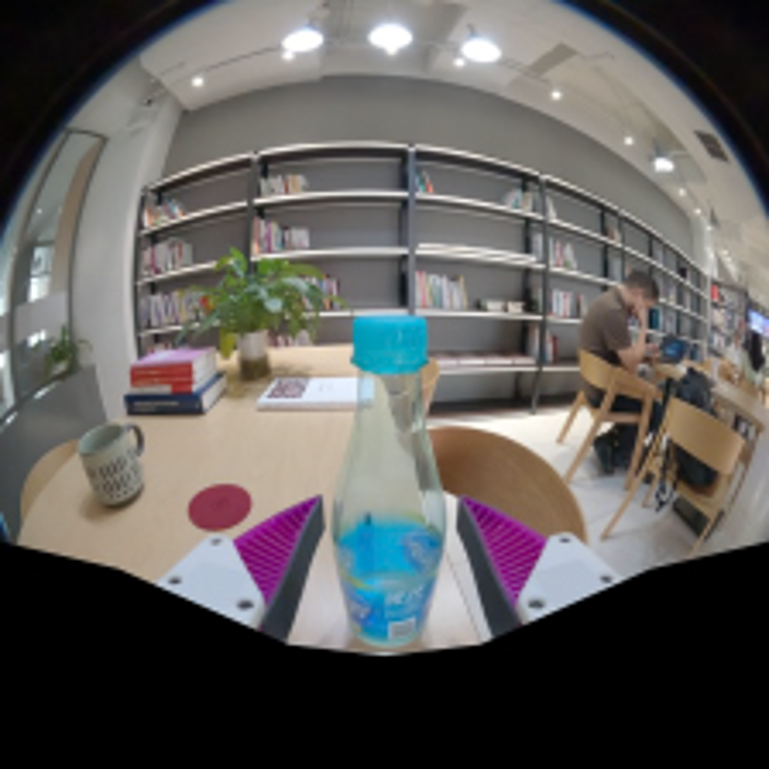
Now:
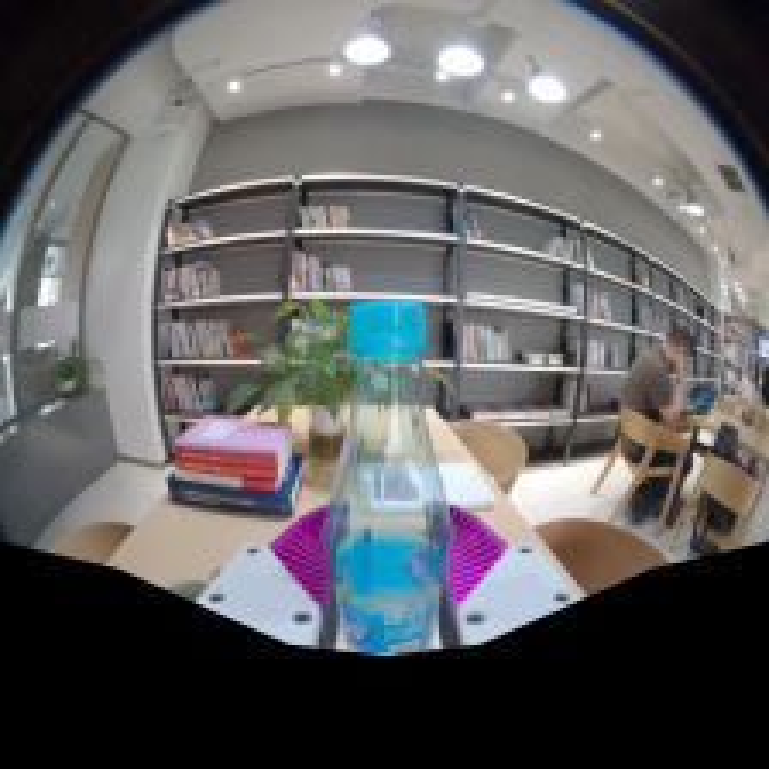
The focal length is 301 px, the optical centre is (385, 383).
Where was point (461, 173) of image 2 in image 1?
[415, 134]
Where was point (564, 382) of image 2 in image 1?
[529, 331]
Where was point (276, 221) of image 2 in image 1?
[239, 194]
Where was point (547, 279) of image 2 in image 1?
[507, 231]
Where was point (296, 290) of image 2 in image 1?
[258, 253]
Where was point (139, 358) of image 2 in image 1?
[122, 333]
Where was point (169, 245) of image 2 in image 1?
[145, 227]
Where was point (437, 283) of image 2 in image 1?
[393, 237]
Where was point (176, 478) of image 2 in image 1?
[129, 394]
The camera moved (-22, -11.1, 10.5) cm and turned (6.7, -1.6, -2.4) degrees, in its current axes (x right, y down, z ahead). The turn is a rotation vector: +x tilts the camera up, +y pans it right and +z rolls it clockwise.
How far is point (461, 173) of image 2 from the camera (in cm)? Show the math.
In image 1: (415, 134)
Lens distortion: too large to triangulate
Depth ≈ 193.7 cm
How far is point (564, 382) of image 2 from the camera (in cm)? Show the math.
In image 1: (529, 331)
Lens distortion: too large to triangulate
Depth ≈ 223.4 cm
